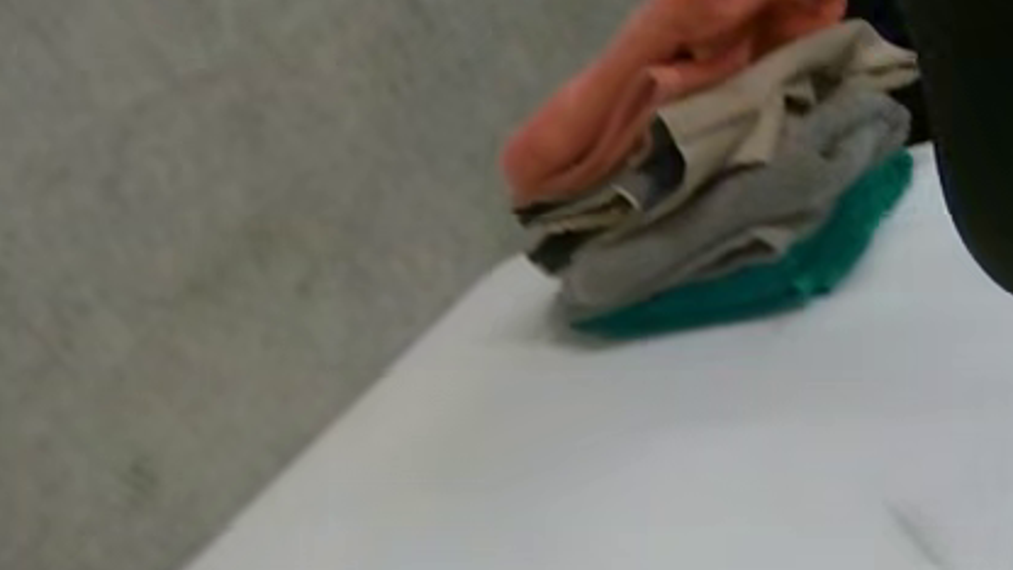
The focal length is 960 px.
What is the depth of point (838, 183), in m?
0.537
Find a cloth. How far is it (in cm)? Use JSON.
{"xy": [758, 210], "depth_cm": 54.6}
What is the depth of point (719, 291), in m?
0.593
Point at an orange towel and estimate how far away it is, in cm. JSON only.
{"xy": [731, 3], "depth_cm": 54.9}
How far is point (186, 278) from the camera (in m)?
0.728
